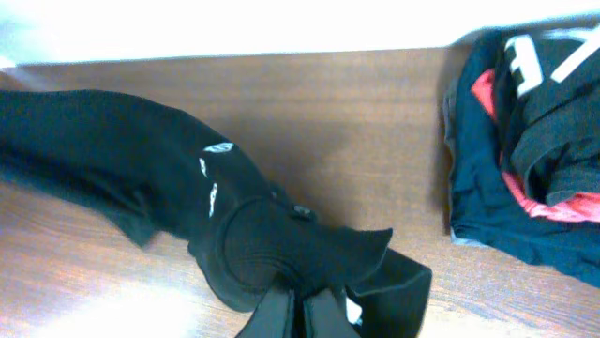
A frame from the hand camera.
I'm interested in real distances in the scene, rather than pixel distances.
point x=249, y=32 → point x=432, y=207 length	445 mm
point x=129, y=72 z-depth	718 mm
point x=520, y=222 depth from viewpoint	359 mm
